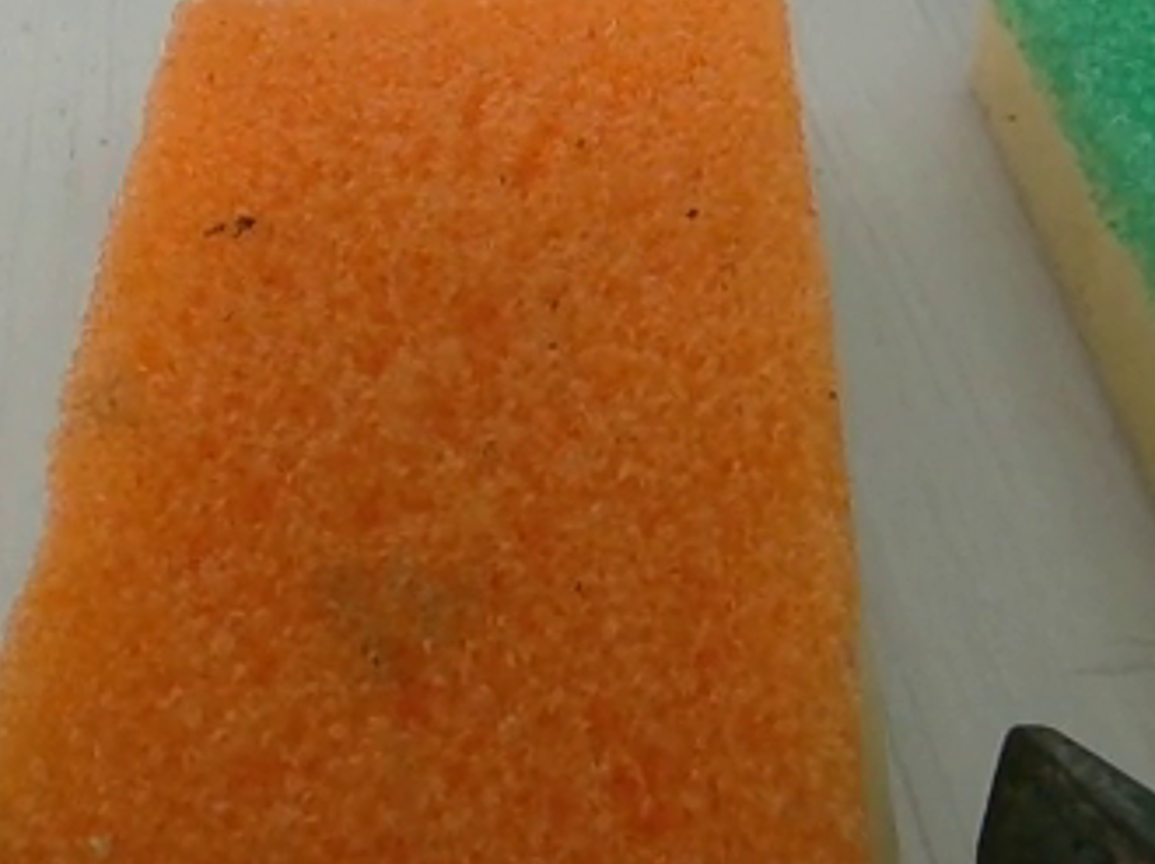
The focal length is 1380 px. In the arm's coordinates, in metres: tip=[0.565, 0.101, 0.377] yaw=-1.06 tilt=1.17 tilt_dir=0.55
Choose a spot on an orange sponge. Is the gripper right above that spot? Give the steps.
Orange sponge: at (432, 480)
Spot straight below the gripper: (455, 806)
Offset right in the image ≈ -0.001 m
Offset up in the image ≈ 0.022 m
Image right, in the arm's axes = (cos(yaw), sin(yaw)) = (cos(-1.06), sin(-1.06)) = (0.489, -0.872)
Image up, in the arm's axes = (-sin(yaw), cos(yaw)) = (0.872, 0.489)
Move = offset right × image right + offset up × image up = -0.001 × (0.489, -0.872) + 0.022 × (0.872, 0.489) = (0.019, 0.012) m
Goal = tip + move = (0.565, 0.101) + (0.019, 0.012) = (0.584, 0.113) m
Length of the move = √(0.019² + 0.012²) = 0.022 m
Lined up (within 0.02 m)? 0.022 ≥ 0.02, so no
